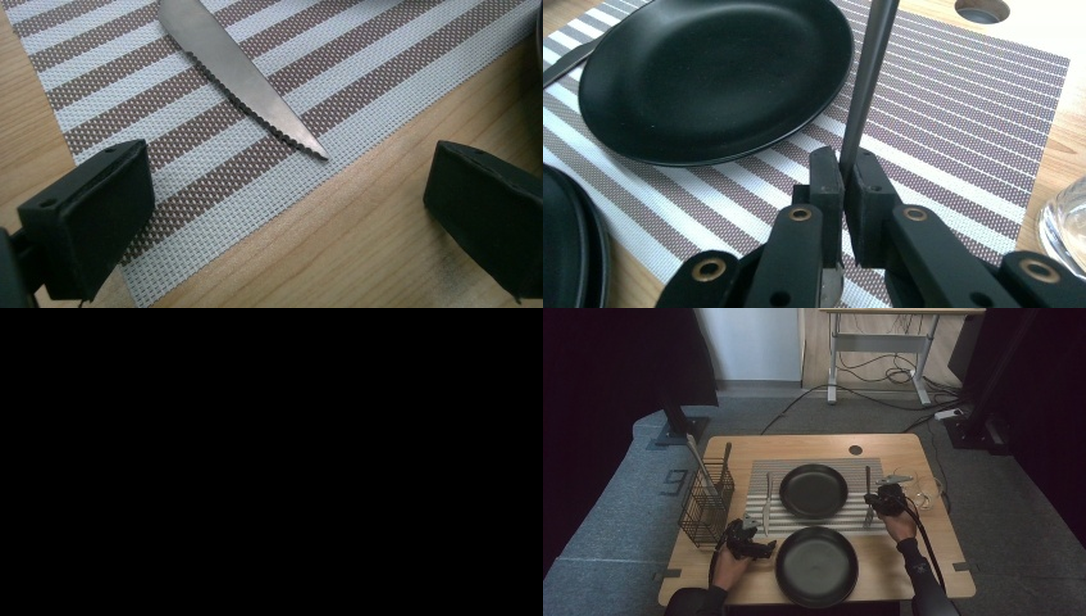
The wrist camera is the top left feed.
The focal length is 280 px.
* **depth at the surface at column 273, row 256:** 0.09 m
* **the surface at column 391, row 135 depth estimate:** 0.11 m
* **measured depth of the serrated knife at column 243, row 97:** 0.11 m
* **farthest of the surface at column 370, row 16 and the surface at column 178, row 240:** the surface at column 370, row 16
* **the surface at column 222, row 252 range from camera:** 0.09 m
